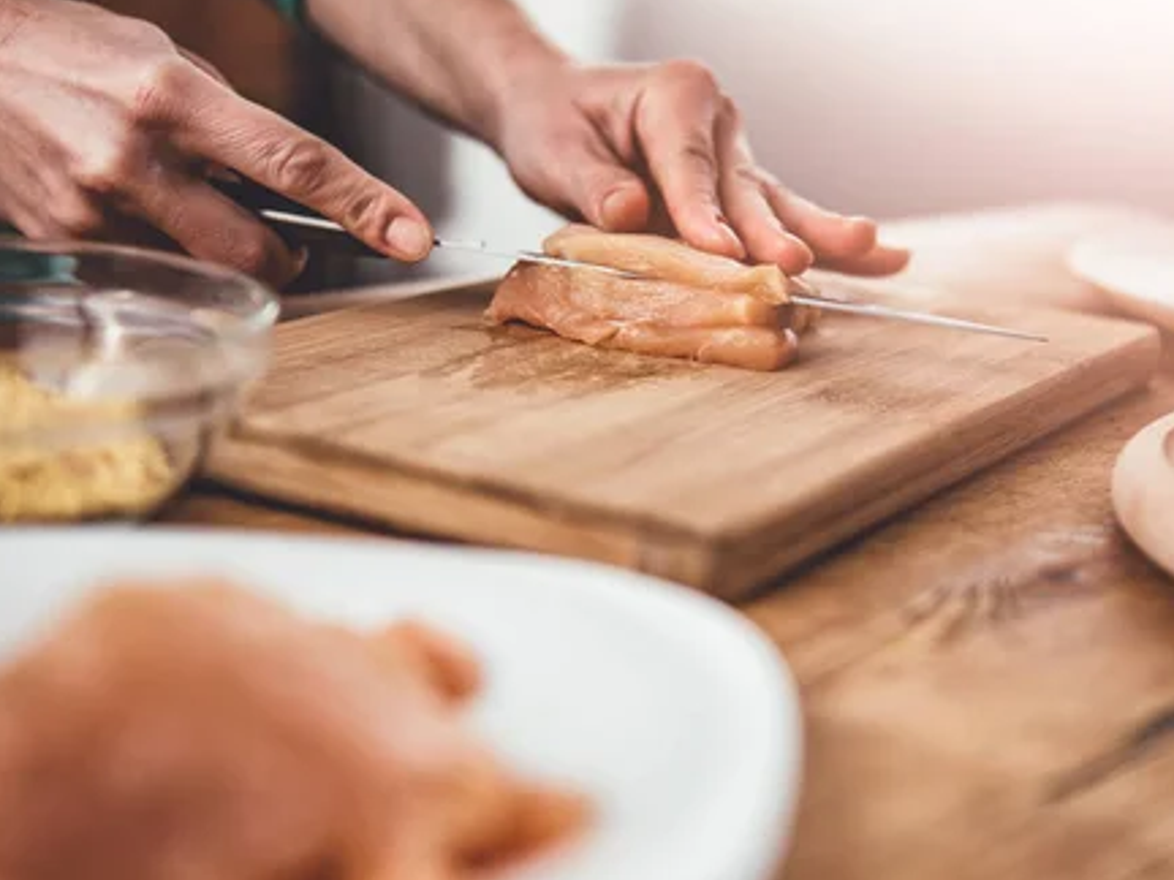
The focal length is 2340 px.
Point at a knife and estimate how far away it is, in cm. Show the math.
Pixel: (351, 245)
Edge pixels: (213, 180), (1036, 335)
Size in pixels = √((1036 − 213)² + (335 − 180)²) = 837 px
Actual size ≈ 29.2 cm
Depth = focal length × actual size ÷ size in pixels = 2340 × 29.2 ÷ 837 = 81.6 cm
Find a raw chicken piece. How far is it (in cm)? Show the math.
Pixel: (659, 300)
Edge pixels: (504, 278), (811, 321)
Size in pixels = √((811 − 504)² + (321 − 278)²) = 310 px
Actual size ≈ 10.3 cm
Depth = focal length × actual size ÷ size in pixels = 2340 × 10.3 ÷ 310 = 77.7 cm
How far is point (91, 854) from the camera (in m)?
0.471
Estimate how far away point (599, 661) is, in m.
0.531
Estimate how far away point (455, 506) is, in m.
0.636
